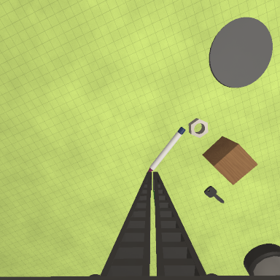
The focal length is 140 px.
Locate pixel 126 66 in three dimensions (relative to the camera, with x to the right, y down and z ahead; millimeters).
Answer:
(-18, -105, 209)

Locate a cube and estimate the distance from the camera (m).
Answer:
[229, 159], 0.190 m

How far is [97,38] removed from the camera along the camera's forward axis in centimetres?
20.2

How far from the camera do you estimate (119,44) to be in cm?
20.2

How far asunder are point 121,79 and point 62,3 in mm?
114

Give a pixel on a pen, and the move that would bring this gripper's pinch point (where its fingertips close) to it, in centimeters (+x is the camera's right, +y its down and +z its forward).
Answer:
[166, 148], offset (3.1, -2.1, 8.8)

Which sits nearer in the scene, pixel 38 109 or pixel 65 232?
pixel 38 109

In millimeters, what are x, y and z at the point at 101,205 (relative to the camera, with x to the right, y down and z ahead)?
(-69, 122, 275)

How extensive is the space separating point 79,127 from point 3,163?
0.479ft

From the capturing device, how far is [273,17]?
180 mm

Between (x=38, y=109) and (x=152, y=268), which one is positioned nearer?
(x=38, y=109)

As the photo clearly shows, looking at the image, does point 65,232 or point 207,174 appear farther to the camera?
point 65,232

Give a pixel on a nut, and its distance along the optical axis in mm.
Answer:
(202, 128), 219 mm

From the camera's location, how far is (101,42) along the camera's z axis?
20.3 cm

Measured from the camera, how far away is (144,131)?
0.232 m

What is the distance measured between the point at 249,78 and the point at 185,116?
0.105 m

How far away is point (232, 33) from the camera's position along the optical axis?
185mm

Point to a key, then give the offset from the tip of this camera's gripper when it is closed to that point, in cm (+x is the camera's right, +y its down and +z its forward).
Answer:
(213, 193), offset (12.1, 6.1, 11.1)

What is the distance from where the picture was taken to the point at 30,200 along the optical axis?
0.913 feet

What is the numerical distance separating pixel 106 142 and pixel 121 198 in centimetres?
10.9

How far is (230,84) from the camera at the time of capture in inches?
7.93

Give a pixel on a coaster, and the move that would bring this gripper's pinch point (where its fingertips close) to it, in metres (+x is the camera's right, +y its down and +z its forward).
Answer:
(241,52), offset (0.129, -0.158, 0.049)
